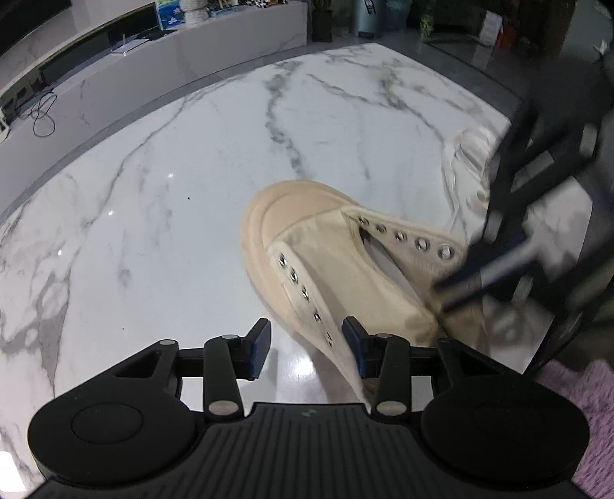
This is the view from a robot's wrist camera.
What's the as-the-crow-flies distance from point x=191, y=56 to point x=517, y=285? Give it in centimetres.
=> Just about 156.4 centimetres.
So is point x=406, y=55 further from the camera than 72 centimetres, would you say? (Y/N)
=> Y.
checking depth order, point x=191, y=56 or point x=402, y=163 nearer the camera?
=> Point x=402, y=163, it seems.
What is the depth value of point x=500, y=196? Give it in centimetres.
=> Looks like 10.7 centimetres.
